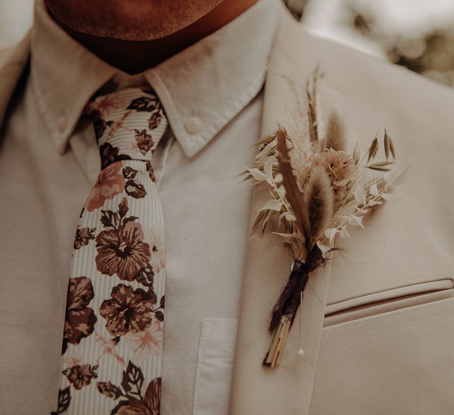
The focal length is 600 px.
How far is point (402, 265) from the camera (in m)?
0.360
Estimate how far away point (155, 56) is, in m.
0.441
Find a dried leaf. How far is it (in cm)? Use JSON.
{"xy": [292, 185], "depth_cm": 30.5}
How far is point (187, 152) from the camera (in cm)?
41.5
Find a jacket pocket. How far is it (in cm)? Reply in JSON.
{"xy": [388, 300], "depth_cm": 35.5}
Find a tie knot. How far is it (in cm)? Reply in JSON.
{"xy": [127, 124], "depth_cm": 40.8}
